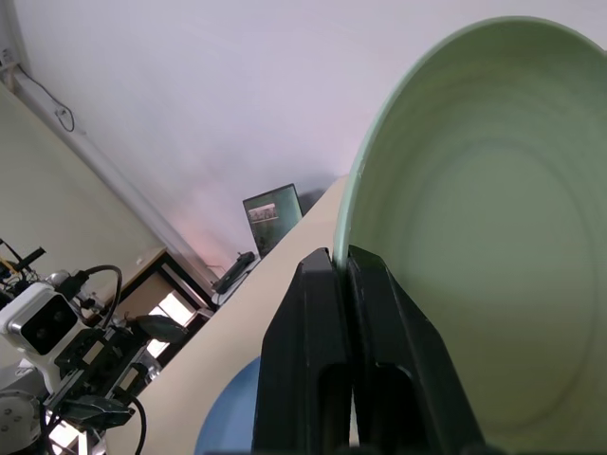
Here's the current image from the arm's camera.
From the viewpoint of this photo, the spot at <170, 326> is 31.7 cm away.
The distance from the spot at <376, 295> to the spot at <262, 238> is 111.6 cm.
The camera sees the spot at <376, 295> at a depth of 7.4 cm.
